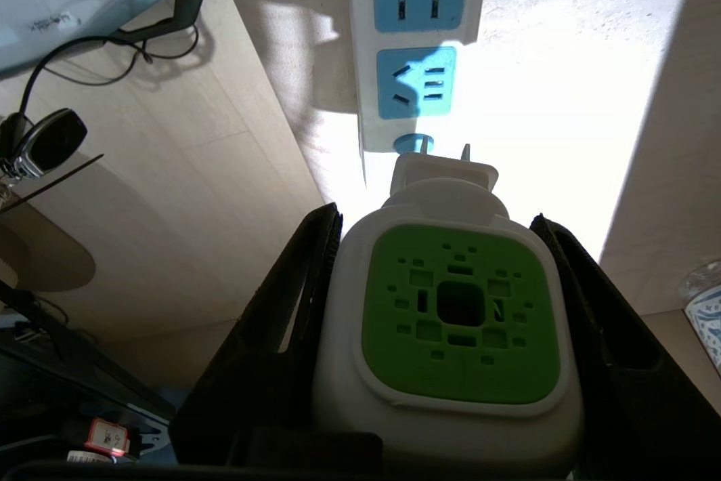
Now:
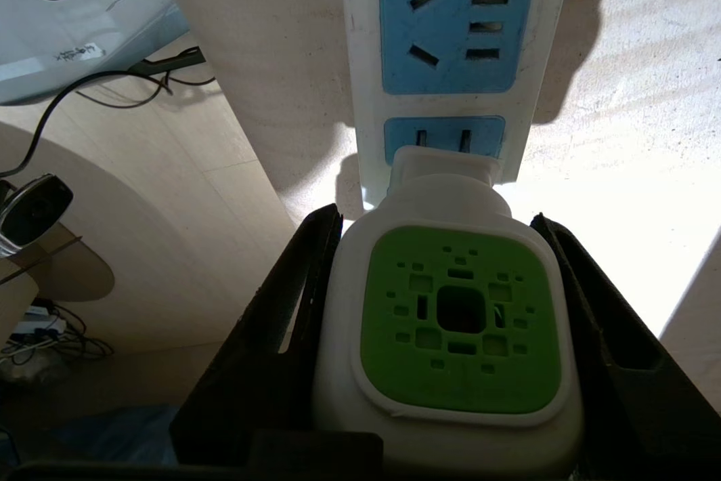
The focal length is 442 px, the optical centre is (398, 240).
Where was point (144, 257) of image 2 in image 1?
[125, 241]
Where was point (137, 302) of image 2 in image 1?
[120, 288]
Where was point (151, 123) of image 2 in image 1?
[127, 101]
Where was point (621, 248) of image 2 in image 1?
[570, 134]
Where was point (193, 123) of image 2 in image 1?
[169, 99]
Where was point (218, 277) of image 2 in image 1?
[201, 257]
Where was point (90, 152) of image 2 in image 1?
hidden
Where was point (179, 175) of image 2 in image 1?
[157, 153]
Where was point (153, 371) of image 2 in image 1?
[140, 358]
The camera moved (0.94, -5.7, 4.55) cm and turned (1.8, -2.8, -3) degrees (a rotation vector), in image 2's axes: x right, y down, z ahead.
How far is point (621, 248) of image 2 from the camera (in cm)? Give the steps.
In image 1: (570, 134)
Lens distortion: small
With the camera's turn undone = (570, 134) rotated by (-1.8, 2.8, 3) degrees = (599, 156)
Disparity in y = 156 − 248 = -92 px
Pixels from centre = 156 − 240 = -84 px
Depth = (focal length × move down − pixels from centre × move ahead) / disparity = (442 × (-5.7) − (-84) × 4.55) / (-92) = (-2519.4 − (-382.2)) / (-92) = -2137.2 / (-92) = 23.2 cm
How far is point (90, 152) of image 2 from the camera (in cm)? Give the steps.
In image 1: hidden, so can't triangulate
Depth by eye ≈ 116.5 cm
